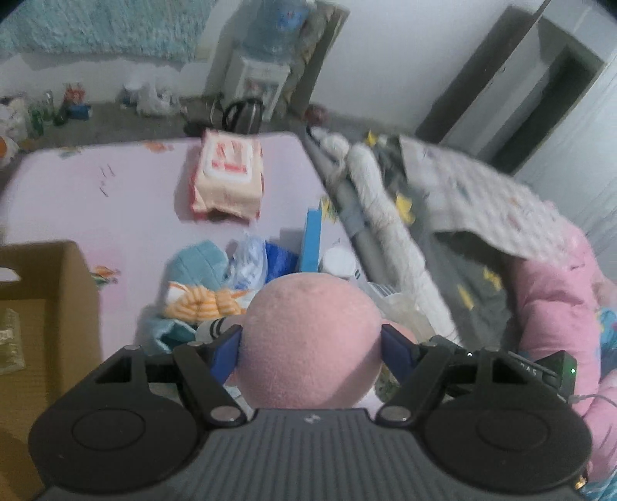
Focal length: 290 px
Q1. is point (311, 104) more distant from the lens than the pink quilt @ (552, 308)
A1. yes

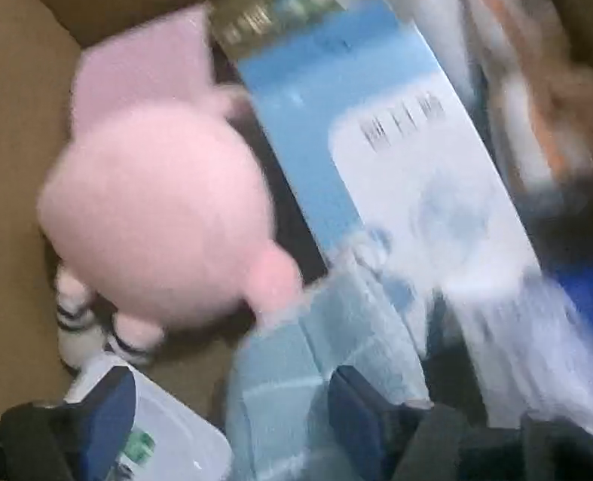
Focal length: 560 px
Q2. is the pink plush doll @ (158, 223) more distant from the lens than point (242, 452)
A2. yes

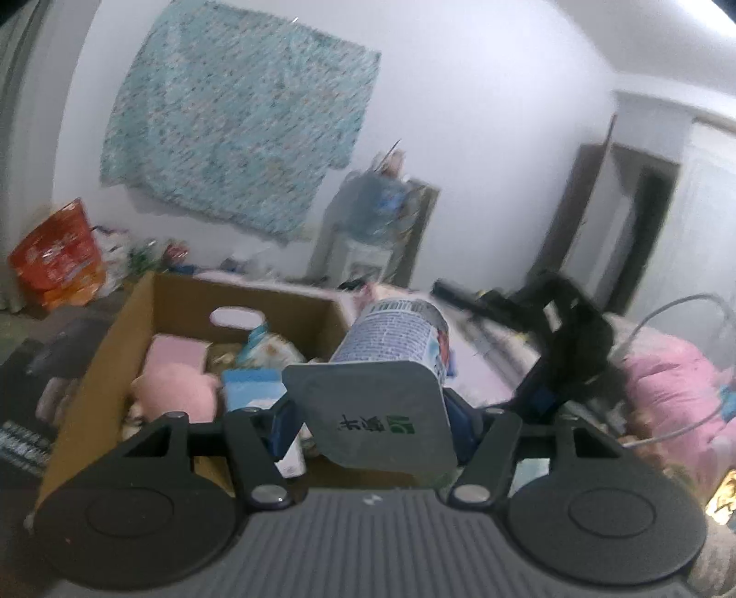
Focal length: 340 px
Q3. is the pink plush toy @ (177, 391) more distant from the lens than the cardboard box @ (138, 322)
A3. no

